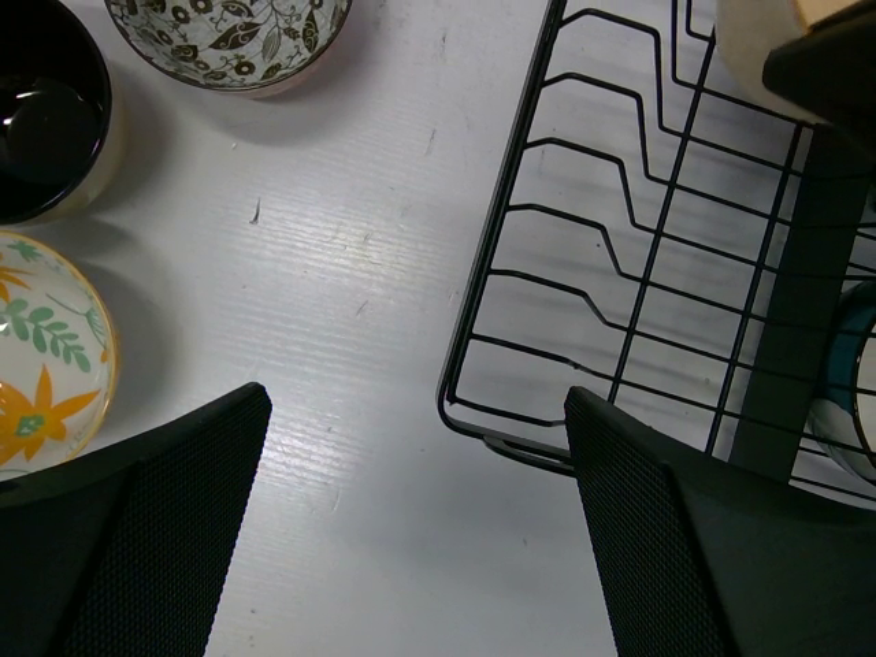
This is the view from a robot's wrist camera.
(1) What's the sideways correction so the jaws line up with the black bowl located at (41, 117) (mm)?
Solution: Left by 209mm.
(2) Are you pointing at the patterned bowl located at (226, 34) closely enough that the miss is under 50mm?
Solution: No.
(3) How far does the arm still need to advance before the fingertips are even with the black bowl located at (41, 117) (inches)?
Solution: Approximately 7.4in.
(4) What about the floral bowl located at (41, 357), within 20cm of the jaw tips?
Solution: No.
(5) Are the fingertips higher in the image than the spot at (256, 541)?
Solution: Yes.
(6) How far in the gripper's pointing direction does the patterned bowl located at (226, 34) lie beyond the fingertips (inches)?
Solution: Approximately 8.9in.
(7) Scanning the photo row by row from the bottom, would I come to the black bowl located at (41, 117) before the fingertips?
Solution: No.
